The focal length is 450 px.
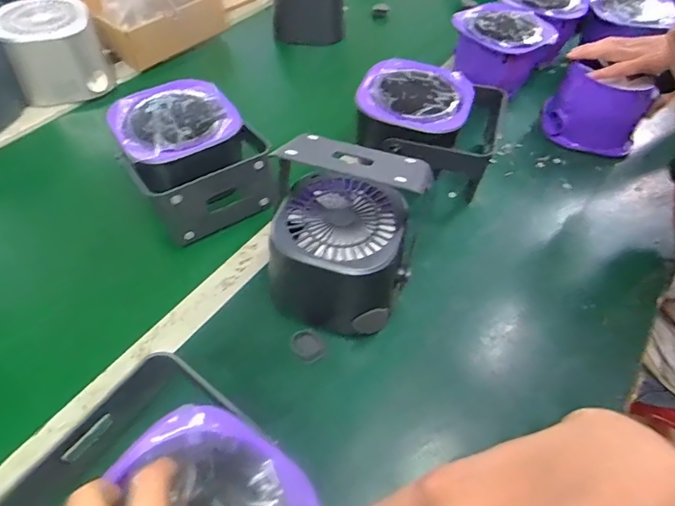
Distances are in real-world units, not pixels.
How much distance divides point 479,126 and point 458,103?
0.281ft

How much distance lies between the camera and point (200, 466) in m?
0.31

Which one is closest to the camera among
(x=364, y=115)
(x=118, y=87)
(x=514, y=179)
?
(x=364, y=115)

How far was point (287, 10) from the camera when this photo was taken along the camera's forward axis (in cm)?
81.6

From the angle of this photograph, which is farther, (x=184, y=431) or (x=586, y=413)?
(x=184, y=431)

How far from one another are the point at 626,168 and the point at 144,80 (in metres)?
0.78

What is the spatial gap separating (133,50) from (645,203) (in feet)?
2.63

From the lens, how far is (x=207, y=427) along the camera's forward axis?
327 mm

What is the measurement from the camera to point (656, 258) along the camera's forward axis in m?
0.56

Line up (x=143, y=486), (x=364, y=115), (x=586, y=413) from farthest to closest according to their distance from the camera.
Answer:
(x=364, y=115) > (x=143, y=486) > (x=586, y=413)

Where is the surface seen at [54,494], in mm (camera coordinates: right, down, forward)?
(-205, 175, 329)

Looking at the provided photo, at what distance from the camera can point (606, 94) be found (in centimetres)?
63.0

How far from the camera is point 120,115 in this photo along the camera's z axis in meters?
0.54

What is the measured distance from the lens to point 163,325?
47.9cm

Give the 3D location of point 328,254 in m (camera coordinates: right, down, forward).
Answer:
(-0.009, 0.002, 0.423)

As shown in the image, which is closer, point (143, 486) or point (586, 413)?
point (586, 413)

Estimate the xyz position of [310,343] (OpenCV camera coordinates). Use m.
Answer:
(-0.027, 0.093, 0.465)

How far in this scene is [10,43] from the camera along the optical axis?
2.047ft

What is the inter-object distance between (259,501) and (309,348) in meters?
0.18

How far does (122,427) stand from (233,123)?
13.75 inches

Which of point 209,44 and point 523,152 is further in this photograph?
point 209,44

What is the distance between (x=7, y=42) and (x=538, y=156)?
2.498 ft

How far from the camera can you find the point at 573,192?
63.3cm
